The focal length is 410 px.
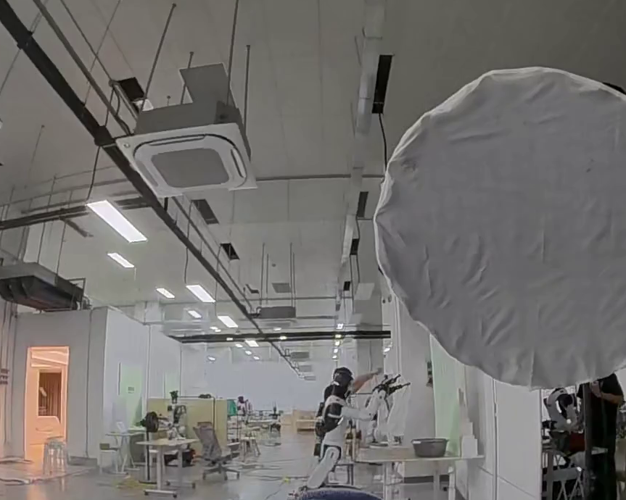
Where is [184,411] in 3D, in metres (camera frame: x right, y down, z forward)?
(-2.137, 2.611, 6.172)

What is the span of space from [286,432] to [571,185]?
640.8cm

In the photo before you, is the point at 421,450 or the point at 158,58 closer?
the point at 421,450

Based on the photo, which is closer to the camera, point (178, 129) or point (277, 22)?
point (178, 129)

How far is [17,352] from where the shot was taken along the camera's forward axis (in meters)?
6.280

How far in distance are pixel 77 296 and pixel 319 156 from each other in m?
4.981

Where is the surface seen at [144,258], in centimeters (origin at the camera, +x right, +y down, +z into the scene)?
(-328.7, 6.5, 768.7)

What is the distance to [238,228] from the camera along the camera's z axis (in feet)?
27.388

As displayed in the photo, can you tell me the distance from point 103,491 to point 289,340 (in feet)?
13.240

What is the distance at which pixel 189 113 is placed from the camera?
10.387 feet

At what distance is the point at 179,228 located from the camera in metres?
5.607

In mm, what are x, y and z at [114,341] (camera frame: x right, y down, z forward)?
(-3557, 1511, 6652)

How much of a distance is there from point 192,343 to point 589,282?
710.2 cm

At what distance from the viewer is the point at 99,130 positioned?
335.0 centimetres

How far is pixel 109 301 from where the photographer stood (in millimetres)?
7165

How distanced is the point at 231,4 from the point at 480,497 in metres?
5.542

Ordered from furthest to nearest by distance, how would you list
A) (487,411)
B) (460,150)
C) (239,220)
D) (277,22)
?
1. (239,220)
2. (277,22)
3. (487,411)
4. (460,150)

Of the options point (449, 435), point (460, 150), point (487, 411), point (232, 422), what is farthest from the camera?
point (232, 422)

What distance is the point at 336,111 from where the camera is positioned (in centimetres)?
559.6

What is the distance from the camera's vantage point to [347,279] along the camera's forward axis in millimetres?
7750

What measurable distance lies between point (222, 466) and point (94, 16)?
21.186 feet

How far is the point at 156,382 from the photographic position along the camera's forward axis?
6.908 meters
